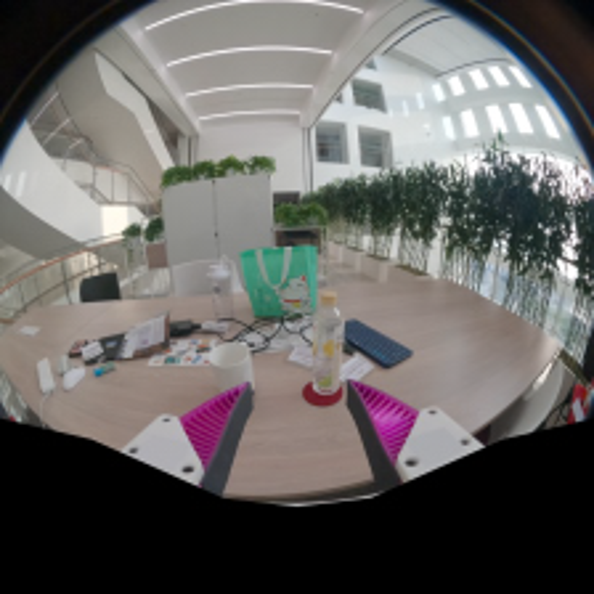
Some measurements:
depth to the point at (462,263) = 2.13 meters.
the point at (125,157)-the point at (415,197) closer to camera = The point at (415,197).
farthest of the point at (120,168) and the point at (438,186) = The point at (120,168).
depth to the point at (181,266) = 1.18 meters.
